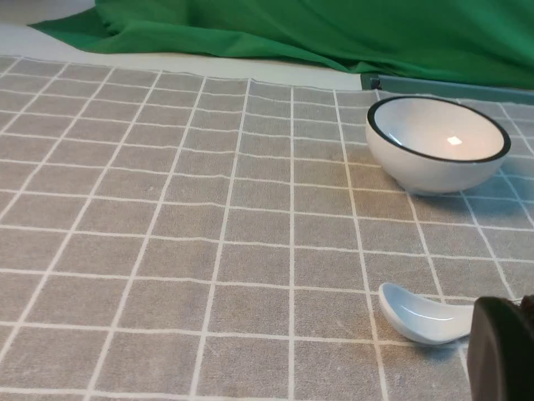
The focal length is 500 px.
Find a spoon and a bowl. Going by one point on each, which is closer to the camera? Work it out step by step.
Spoon: at (429, 322), depth ≈ 28.7 cm
Bowl: at (439, 145), depth ≈ 43.3 cm
Depths: 28.7 < 43.3
Closer: spoon
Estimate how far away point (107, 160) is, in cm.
39.6
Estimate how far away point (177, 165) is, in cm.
40.3
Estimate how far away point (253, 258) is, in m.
0.326
